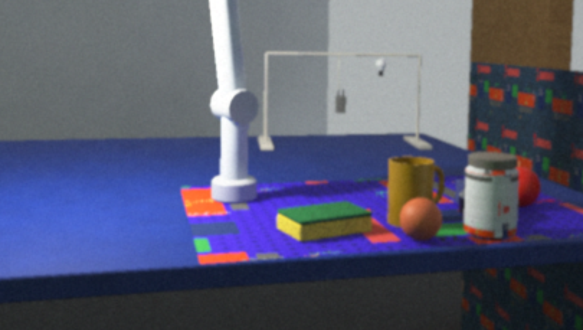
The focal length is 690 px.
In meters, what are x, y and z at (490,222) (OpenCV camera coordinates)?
(0.268, 0.077, 0.927)

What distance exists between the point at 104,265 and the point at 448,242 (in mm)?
437

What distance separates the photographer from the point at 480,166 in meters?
0.925

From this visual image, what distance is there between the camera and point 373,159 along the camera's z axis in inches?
61.09

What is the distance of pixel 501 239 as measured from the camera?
0.935 m

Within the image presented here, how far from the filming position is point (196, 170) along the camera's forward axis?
1410mm

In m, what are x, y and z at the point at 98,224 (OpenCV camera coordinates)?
(-0.273, 0.082, 1.020)

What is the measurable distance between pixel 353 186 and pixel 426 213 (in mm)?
367

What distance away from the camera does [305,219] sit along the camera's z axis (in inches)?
36.72

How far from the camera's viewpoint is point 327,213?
0.962 metres

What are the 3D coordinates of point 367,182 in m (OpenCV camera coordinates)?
(0.145, 0.032, 1.306)

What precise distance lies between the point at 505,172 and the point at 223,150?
1.503 ft

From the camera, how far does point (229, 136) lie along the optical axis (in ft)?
3.712

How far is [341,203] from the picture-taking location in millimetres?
1019

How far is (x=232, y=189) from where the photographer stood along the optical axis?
44.51 inches
